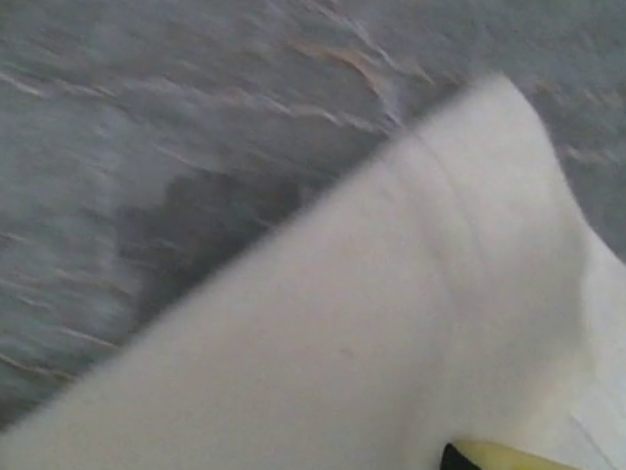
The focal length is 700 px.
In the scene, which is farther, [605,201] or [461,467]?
[605,201]

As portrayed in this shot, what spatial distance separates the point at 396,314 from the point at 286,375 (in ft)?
0.06

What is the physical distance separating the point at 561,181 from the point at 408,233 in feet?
0.09

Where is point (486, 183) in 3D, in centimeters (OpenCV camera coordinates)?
(2.6, -0.8, 11.3)

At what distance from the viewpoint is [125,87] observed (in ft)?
0.35

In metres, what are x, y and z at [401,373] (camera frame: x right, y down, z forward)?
(0.013, 0.021, 0.109)

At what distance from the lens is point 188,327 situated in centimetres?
10.7

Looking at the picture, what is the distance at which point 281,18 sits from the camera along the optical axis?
4.32 inches

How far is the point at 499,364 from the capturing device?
112mm

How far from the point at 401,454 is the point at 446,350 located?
0.02m

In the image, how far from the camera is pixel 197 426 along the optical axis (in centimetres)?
10.4

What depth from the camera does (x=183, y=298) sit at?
107mm

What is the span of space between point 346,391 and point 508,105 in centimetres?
5.1

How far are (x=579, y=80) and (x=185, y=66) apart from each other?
62mm

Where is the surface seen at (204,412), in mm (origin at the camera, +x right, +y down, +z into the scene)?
(-16, 27, 105)

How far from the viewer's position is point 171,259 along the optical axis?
0.11 metres

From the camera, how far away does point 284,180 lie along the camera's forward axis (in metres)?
0.11

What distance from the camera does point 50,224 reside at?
0.341 ft

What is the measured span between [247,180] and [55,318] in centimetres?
3.7
